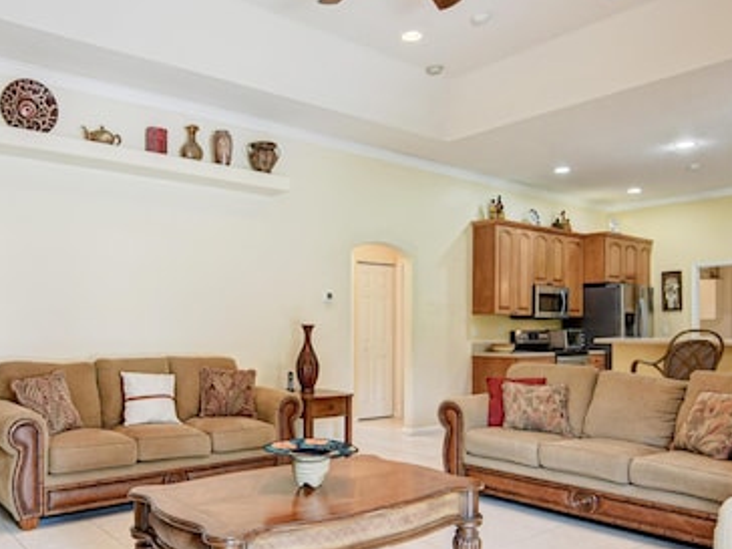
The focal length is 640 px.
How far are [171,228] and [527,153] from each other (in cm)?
393

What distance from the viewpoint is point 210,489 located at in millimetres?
2659

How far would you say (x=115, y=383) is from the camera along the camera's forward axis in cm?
439

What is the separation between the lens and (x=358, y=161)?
6.70m

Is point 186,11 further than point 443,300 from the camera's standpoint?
No

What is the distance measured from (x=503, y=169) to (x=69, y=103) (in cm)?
501

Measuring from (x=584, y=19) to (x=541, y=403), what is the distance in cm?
292

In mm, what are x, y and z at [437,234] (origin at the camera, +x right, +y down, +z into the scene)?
(782, -442, 7553)

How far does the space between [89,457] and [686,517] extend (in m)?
3.35

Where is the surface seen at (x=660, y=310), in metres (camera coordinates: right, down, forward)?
(4.22, 0.56, 9.93)

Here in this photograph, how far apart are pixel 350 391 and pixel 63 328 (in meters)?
2.87

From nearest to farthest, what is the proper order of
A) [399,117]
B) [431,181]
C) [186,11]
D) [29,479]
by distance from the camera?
[29,479] → [186,11] → [399,117] → [431,181]

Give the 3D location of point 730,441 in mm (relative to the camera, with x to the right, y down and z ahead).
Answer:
(1980, 928, 3751)

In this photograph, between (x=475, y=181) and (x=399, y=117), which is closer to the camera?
(x=399, y=117)

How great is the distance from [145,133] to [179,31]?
878 mm

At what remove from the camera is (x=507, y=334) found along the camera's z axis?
8549 mm

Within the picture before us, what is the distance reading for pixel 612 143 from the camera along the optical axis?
271 inches

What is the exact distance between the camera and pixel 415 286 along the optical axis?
729 cm

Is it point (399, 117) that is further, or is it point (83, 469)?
point (399, 117)

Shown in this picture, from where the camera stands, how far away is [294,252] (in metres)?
6.06

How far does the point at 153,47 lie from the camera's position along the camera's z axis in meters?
4.44

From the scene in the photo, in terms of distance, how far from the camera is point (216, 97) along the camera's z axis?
17.1 feet

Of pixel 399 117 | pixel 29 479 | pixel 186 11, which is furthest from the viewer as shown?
pixel 399 117
